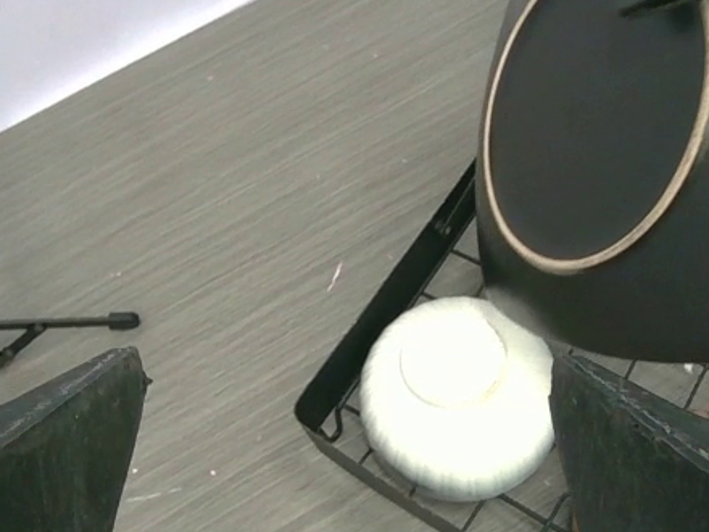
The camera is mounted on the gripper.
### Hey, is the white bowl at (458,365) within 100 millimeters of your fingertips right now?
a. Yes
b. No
b

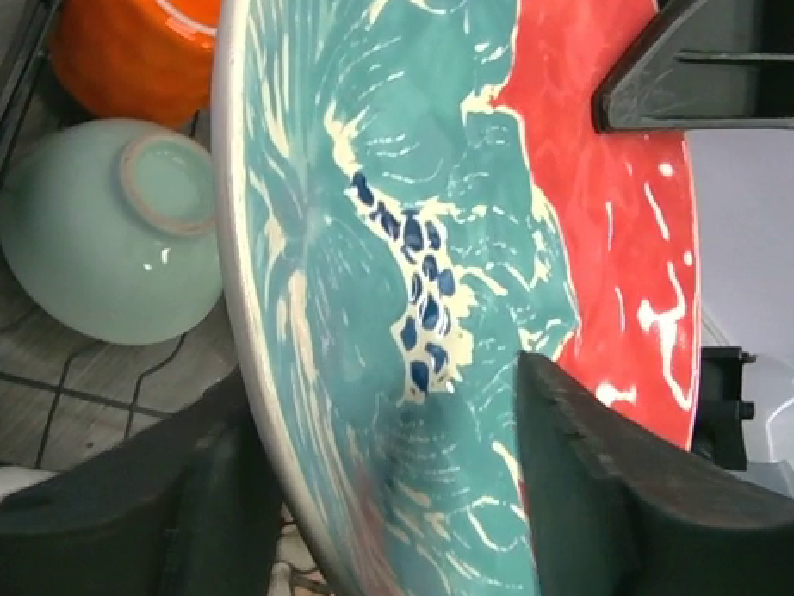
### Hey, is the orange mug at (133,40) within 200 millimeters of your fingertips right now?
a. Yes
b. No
b

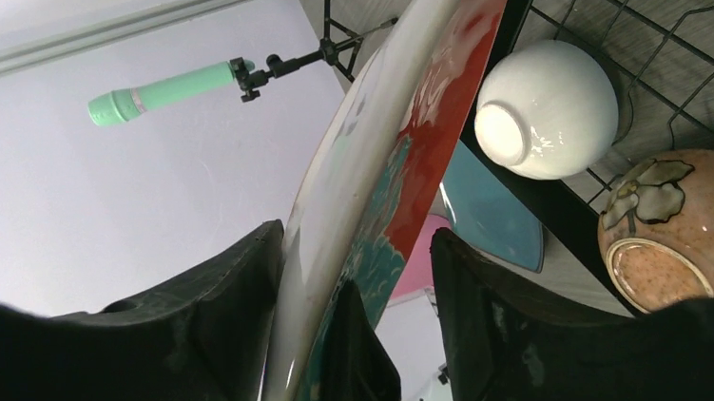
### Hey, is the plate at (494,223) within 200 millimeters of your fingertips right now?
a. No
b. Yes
a

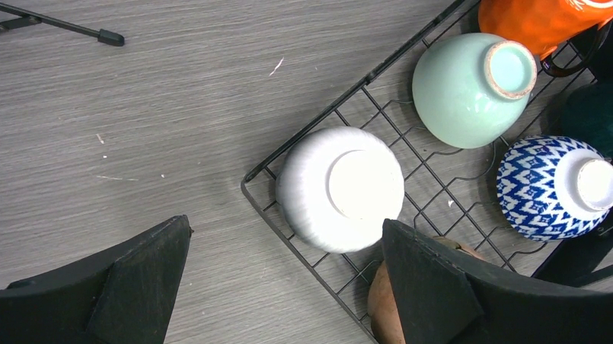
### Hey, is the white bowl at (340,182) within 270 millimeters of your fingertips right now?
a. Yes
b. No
a

